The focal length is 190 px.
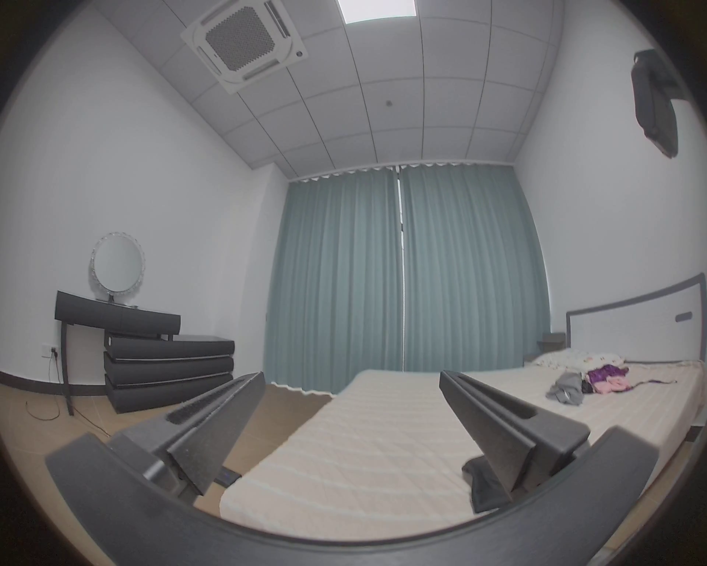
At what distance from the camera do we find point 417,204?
6.979 ft

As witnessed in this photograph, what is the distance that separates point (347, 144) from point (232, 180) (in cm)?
155.9

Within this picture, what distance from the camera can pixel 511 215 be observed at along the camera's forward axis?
1.805 meters

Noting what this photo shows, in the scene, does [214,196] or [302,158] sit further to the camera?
[302,158]

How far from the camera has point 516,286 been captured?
1652mm

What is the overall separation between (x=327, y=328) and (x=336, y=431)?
1.518m

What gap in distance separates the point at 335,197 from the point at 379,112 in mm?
1185

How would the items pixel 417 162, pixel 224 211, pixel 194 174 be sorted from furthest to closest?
pixel 417 162, pixel 224 211, pixel 194 174

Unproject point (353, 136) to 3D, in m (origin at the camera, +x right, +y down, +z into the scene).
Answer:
(0.004, -1.744, 1.918)

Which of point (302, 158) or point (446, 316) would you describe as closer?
point (446, 316)

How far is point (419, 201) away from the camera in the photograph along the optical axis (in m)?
2.132

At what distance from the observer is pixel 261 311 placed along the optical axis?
2186 millimetres

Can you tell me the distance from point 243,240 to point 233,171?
1018mm

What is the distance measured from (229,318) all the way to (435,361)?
221.6 centimetres

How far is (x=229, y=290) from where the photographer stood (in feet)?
6.400

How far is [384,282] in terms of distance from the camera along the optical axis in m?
2.011

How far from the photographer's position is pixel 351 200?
7.749 ft

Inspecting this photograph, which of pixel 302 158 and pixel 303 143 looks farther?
pixel 302 158

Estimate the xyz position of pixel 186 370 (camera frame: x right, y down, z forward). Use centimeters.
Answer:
(-139.1, 72.7, 118.5)

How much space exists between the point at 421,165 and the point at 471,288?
1743 millimetres

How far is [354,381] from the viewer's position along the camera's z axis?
122.8 centimetres

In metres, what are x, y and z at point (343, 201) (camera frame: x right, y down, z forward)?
(-0.126, -1.078, 2.393)

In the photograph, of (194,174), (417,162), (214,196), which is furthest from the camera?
(417,162)
